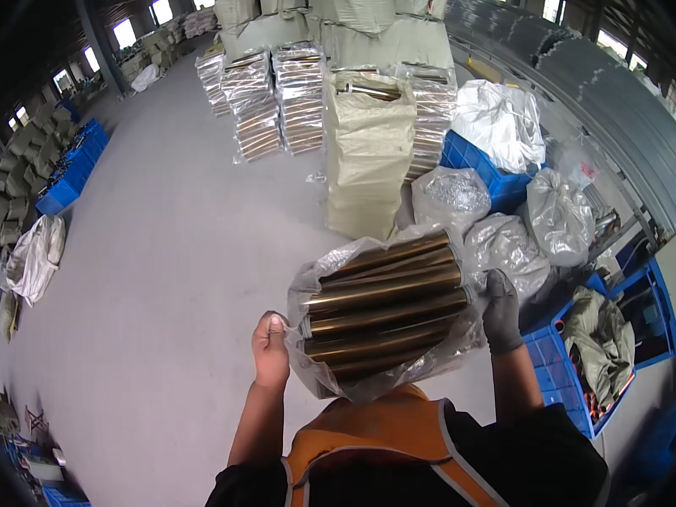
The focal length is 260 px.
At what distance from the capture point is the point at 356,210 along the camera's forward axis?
140.4 cm

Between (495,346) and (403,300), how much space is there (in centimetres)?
21.5

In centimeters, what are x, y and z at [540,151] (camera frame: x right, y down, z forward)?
(150.5, -74.9, 137.6)

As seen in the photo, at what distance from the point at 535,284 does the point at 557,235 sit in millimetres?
300

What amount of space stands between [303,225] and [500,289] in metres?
1.517

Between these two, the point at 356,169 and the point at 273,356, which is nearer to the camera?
the point at 273,356

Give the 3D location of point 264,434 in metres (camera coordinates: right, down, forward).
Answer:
(-0.116, 0.288, 0.327)

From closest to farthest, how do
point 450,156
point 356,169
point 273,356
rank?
1. point 273,356
2. point 356,169
3. point 450,156

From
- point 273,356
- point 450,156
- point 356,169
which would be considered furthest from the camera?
point 450,156

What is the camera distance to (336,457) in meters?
0.219

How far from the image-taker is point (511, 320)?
33.9cm

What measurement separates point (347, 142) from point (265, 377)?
1054 millimetres

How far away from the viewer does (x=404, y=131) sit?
1.107 metres

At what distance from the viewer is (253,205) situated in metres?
1.993

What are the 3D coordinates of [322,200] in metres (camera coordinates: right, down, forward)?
(-0.119, -0.400, 1.918)

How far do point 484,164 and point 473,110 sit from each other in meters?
0.448

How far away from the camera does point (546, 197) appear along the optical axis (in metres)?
1.059

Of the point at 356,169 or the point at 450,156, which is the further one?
the point at 450,156

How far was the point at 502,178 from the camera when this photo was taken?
137.4 centimetres

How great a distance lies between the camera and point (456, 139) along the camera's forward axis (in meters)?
1.707

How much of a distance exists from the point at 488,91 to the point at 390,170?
3.822ft

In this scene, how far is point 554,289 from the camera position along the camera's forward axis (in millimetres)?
1581
